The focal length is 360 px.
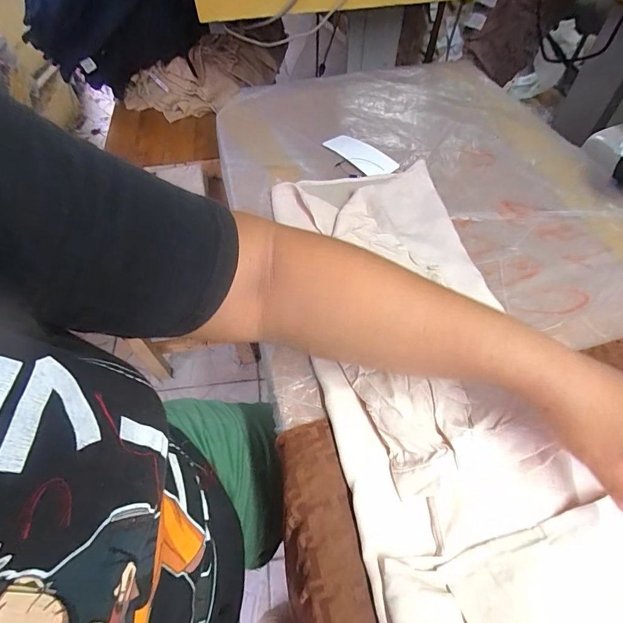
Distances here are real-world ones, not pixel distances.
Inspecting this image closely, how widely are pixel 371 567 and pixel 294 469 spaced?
85 mm

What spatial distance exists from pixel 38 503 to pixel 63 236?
10.5cm

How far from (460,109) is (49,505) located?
2.250ft

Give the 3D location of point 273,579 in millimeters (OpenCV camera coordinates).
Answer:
(-85, 590, 800)

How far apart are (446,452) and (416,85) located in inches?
24.52

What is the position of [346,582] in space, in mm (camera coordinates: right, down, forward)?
(24, 190, 254)

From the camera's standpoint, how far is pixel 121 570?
0.17 m

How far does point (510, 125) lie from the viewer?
1.788 ft

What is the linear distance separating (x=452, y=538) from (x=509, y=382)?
0.432ft

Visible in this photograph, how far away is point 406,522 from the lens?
0.27 m

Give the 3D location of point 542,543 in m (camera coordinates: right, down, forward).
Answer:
(0.163, 0.164, 0.257)

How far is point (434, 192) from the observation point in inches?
18.89

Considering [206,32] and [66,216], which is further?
[206,32]

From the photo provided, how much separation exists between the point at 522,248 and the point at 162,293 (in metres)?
0.41

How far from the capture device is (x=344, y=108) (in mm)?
605

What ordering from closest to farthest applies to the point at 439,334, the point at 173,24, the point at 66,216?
1. the point at 66,216
2. the point at 439,334
3. the point at 173,24

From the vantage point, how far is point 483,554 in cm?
25.8

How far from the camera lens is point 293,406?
1.056ft

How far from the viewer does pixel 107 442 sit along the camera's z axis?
168 millimetres

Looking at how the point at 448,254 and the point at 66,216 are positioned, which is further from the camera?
the point at 448,254

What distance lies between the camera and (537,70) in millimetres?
1689

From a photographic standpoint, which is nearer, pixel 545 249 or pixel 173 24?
pixel 545 249

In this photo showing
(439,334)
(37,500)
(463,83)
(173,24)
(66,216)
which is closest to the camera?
(37,500)
